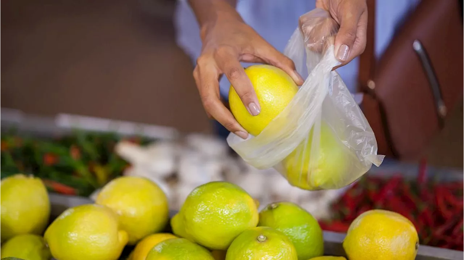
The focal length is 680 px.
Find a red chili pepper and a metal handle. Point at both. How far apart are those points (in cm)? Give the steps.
Red chili pepper: at (60, 187), depth: about 91.3 cm
Metal handle: at (432, 81), depth: about 84.7 cm
Difference across the image: about 50.3 cm
Depth difference = 91.3 - 84.7 = 6.6 cm
Straight-line distance = sqrt(difference across the image^2 + depth difference^2) = sqrt(50.3^2 + 6.6^2) = 50.7 cm
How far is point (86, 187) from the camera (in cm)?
94.6
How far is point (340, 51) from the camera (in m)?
0.53
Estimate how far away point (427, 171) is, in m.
0.90
